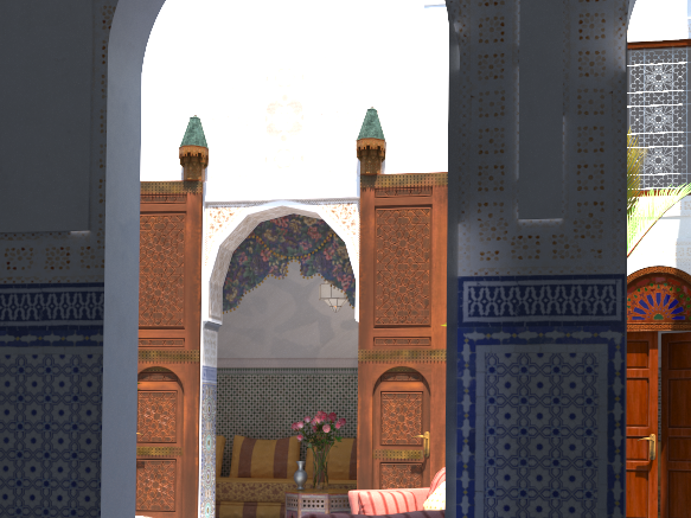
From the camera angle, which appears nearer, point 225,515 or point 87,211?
point 87,211

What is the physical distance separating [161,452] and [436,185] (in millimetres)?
2516

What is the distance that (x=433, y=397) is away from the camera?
6.52 m

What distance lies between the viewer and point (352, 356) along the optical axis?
29.9 feet

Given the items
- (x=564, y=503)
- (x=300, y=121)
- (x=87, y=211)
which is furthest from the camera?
(x=300, y=121)

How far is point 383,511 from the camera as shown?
17.9 feet

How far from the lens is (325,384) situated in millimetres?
9134

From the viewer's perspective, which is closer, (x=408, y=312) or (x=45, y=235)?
(x=45, y=235)

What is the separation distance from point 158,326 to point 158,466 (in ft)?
3.05

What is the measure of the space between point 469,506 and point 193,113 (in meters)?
5.69

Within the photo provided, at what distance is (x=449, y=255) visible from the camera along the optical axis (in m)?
1.88

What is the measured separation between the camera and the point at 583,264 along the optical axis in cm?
193

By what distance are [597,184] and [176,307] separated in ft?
17.5

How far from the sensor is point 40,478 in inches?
83.5

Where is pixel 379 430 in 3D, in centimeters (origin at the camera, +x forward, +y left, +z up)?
(657, -22, -110)

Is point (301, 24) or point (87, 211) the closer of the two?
point (87, 211)

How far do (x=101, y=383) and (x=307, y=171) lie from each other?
196 inches

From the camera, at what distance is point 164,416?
6923 millimetres

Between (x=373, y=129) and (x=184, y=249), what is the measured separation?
149 cm

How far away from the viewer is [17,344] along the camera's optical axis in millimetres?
2178

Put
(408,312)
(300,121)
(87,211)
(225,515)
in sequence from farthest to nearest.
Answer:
(225,515) → (300,121) → (408,312) → (87,211)

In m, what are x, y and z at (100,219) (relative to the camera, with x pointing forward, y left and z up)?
(2.18, 0.50, 0.07)

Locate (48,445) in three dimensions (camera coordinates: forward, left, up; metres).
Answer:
(2.13, 0.61, -0.38)
